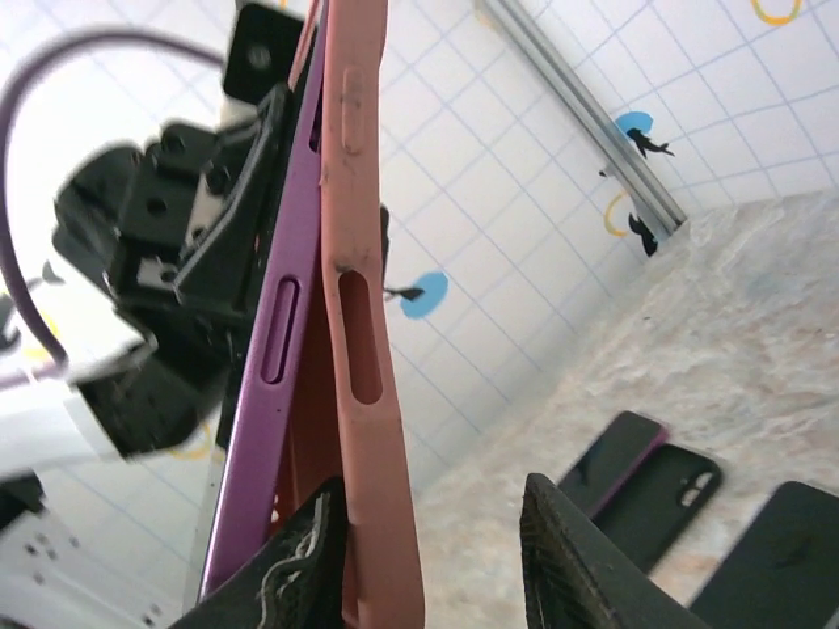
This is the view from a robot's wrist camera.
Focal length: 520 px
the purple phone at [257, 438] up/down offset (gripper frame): up: 0.017 m
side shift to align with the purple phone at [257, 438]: left: 0.030 m
